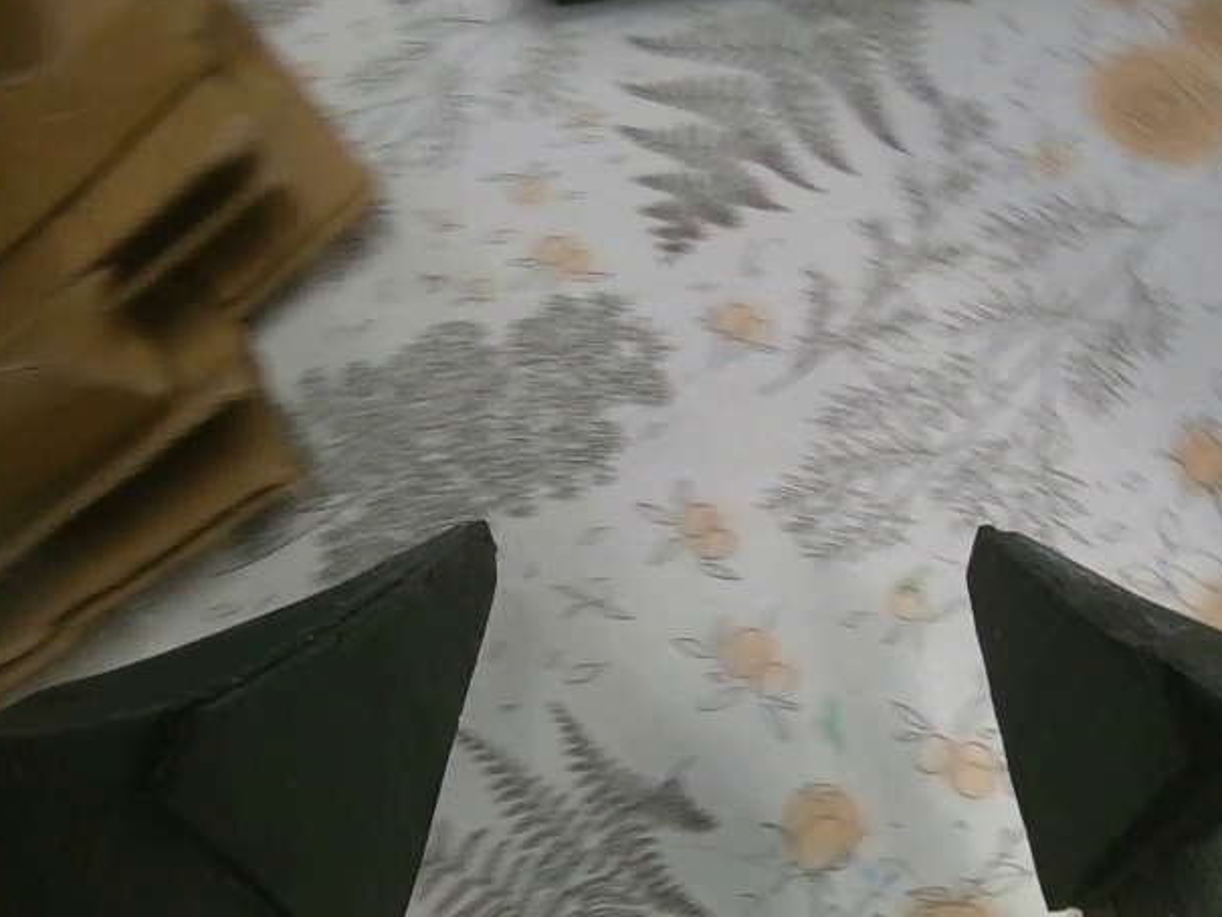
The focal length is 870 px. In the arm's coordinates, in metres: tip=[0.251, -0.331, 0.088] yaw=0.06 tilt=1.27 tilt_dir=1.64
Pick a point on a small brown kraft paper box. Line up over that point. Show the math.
Small brown kraft paper box: pixel (81, 49)
Spot straight below the gripper: (740, 631)
Offset right in the picture ≈ -0.176 m
Offset up in the picture ≈ 0.148 m
Picture right, in the arm's axes = (cos(yaw), sin(yaw)) = (cos(0.06), sin(0.06)) = (0.998, 0.060)
Picture up, in the arm's axes = (-sin(yaw), cos(yaw)) = (-0.060, 0.998)
Move = offset right × picture right + offset up × picture up = -0.176 × (0.998, 0.060) + 0.148 × (-0.060, 0.998) = (-0.185, 0.137) m
Goal = tip + move = (0.251, -0.331) + (-0.185, 0.137) = (0.066, -0.194) m
Distance to move = √((-0.185)² + 0.137²) = 0.230 m
Lined up before moving (within 0.02 m)? 0.230 ≥ 0.02, so no
